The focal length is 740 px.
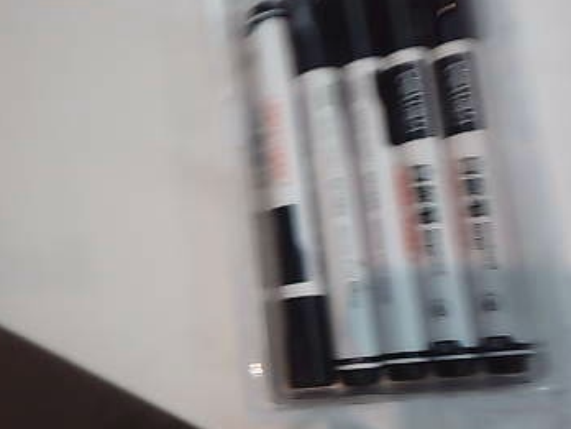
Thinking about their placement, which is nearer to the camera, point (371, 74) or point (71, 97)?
point (371, 74)

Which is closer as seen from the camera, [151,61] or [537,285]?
[537,285]

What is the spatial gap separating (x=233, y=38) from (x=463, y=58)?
0.298ft

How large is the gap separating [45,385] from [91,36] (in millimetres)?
146

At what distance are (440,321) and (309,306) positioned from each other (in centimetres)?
4.3

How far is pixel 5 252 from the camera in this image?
30.1cm

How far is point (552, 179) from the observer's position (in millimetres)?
264

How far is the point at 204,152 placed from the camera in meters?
0.293

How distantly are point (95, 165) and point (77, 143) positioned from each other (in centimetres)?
1.3

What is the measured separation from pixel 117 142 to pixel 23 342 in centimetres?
8.9

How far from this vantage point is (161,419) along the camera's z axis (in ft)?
0.912

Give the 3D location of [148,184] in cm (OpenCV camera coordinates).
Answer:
(-5.4, -1.2, 29.5)

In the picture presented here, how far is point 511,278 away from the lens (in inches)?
9.90

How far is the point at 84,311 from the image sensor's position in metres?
0.288

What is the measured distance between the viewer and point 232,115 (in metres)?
0.293

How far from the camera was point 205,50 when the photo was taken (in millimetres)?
302

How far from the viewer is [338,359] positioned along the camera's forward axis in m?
0.252

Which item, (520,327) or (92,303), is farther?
(92,303)

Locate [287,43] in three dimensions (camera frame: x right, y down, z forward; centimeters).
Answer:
(0.1, -6.3, 28.0)

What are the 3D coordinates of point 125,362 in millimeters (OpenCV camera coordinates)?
(-61, 57, 281)

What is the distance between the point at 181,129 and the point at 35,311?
0.094 m
